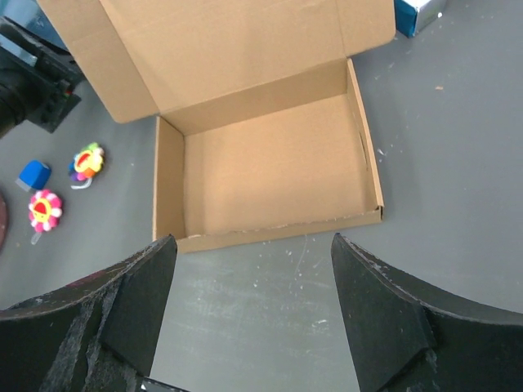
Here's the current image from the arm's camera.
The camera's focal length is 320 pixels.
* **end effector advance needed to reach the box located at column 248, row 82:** 286 mm
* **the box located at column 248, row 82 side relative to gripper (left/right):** left
